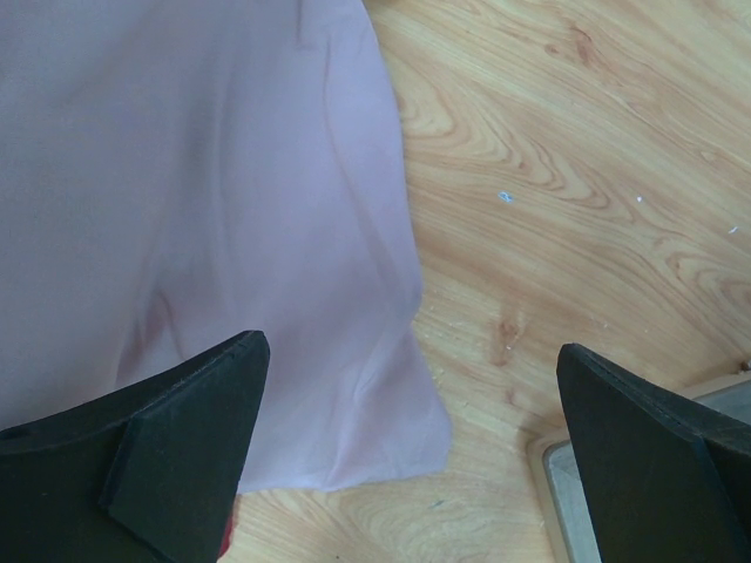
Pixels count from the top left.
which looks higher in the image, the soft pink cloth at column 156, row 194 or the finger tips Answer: In the image, the soft pink cloth at column 156, row 194 appears higher than the finger tips.
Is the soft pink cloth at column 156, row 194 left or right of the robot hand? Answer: The soft pink cloth at column 156, row 194? left.
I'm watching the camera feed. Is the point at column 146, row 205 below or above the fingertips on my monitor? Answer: In the picture, the point at column 146, row 205 is above the fingertips.
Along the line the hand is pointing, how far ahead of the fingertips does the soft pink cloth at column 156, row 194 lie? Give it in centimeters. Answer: Something like 4.8cm.
